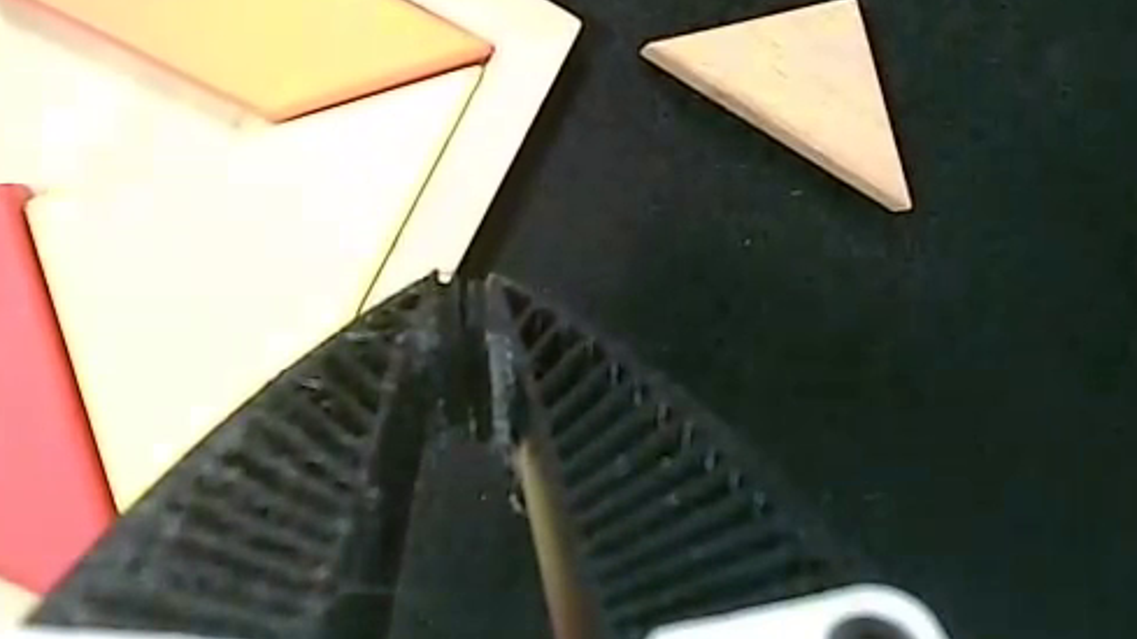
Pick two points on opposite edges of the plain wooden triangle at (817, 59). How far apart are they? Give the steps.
Physical span: about 2.5 cm
Endpoints: (772, 134), (855, 0)
Span in pixels = sqrt((855 - 772)^2 + (134 - 0)^2) = 158 px
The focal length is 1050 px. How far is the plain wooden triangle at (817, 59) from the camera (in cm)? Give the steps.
Depth = focal length * physical span / span in pixels = 1050 * 2.5 / 158 = 16.6 cm
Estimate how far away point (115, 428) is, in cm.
15.8
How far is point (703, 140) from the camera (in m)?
0.172
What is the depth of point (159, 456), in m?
0.158
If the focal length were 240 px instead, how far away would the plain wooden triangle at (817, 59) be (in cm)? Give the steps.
Depth = focal length * physical span / span in pixels = 240 * 2.5 / 158 = 3.8 cm
